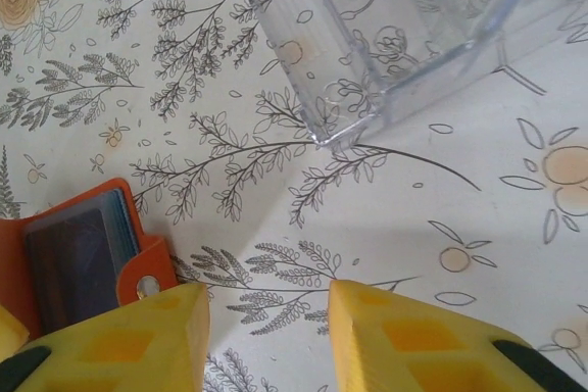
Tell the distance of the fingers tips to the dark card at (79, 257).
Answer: 12.5cm.
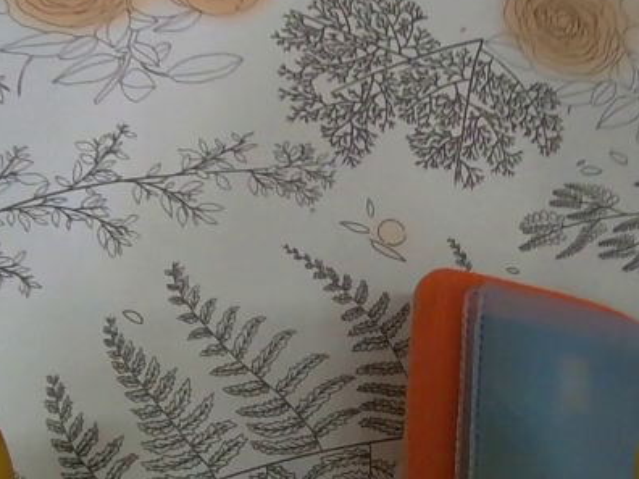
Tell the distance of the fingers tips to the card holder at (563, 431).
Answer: 5.8cm.
